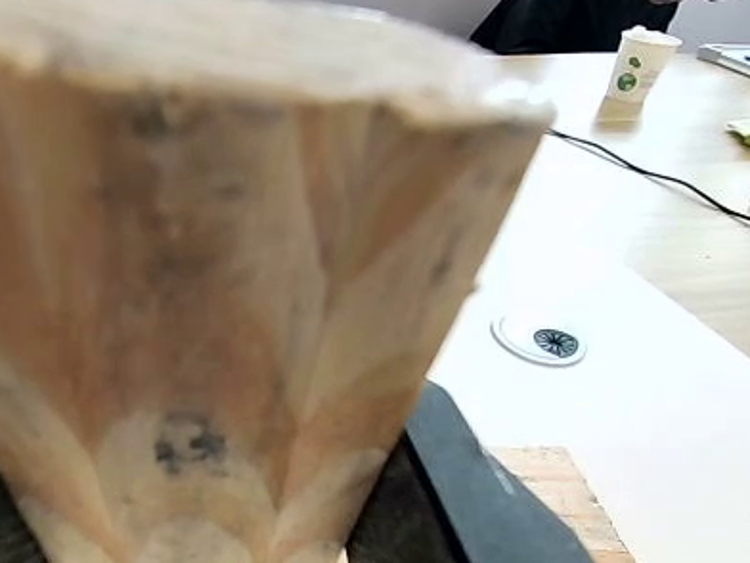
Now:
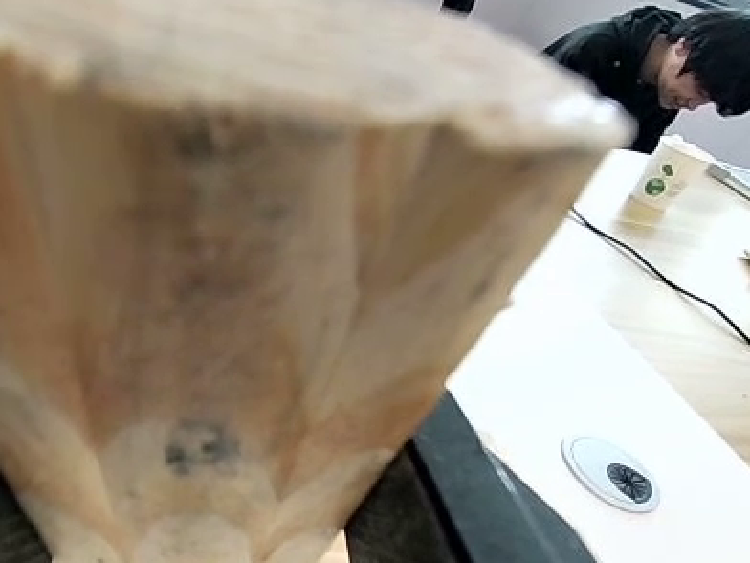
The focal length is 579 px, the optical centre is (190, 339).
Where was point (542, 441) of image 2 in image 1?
[483, 325]
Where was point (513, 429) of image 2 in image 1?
hidden
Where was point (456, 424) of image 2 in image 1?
on the gripper
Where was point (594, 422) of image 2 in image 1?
[536, 301]
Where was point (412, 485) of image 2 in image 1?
on the gripper
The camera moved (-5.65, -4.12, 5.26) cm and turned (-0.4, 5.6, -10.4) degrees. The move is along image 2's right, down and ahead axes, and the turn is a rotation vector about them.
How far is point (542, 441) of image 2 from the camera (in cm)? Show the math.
Match in image 1: (483, 325)
Lens distortion: small
With the camera's turn undone = (483, 325) rotated by (0.4, -5.6, 10.4) degrees = (414, 368)
Disparity in x = 414 - 542 = -128 px
Pixels from centre = 414 - 190 = 224 px
Depth = (focal length · move right - pixels from centre · move ahead) / disparity = (579 · (-5.65) - 224 · 5.26) / (-128) = (-3271.35 - 1178.24) / (-128) = -4449.59 / (-128) = 34.8 cm
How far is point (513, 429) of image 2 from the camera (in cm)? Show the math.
Match in image 1: hidden, so can't triangulate
Depth by eye ≈ 34.9 cm
